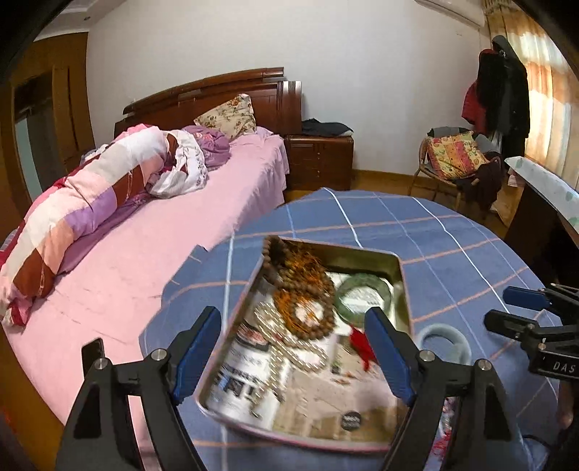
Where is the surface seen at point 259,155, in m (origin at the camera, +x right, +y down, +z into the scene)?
(-0.190, -0.558, 1.227)

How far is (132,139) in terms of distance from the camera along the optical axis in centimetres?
65.3

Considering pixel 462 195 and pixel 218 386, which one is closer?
pixel 218 386

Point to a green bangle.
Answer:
(362, 294)

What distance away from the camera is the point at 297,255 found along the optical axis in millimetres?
257

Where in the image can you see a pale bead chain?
(290, 344)

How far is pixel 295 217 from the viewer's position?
1.184 feet

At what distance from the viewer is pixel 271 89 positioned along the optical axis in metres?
1.47

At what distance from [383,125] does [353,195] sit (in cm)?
185.3

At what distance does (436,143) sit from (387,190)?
0.70m

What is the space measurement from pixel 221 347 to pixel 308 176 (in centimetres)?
172.3

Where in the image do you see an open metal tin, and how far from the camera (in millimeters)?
(290,440), 121 millimeters

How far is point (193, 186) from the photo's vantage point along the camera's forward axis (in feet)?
2.79

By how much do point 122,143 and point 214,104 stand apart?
1.19 m

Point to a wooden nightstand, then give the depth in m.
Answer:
(318, 159), 1.635 m

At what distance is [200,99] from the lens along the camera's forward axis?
1495 millimetres

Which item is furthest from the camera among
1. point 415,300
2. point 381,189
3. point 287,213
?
point 381,189

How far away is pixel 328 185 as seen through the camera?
1.77 metres

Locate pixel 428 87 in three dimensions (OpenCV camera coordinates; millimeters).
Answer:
(1304, -1549, 1386)

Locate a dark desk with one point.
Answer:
(543,225)

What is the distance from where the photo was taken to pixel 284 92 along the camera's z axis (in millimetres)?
1462

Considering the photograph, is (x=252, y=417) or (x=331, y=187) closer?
(x=252, y=417)
